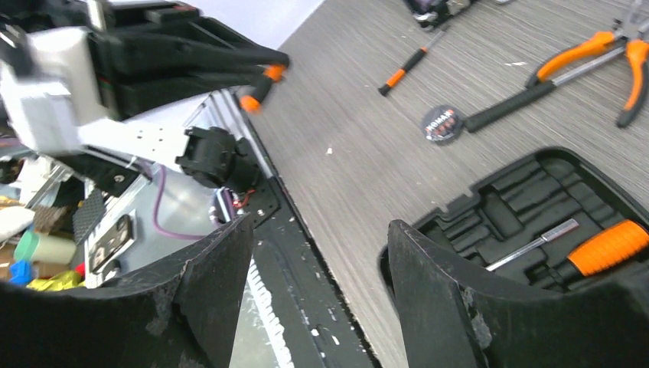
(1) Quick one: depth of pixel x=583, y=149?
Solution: It's about 0.364 m away.
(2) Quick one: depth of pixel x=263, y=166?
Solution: It's about 0.629 m away.
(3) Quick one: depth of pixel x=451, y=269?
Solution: It's about 0.086 m away.
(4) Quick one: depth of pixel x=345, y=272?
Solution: It's about 0.467 m away.
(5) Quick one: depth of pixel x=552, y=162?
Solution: It's about 0.361 m away.
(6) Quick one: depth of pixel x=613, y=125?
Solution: It's about 0.357 m away.
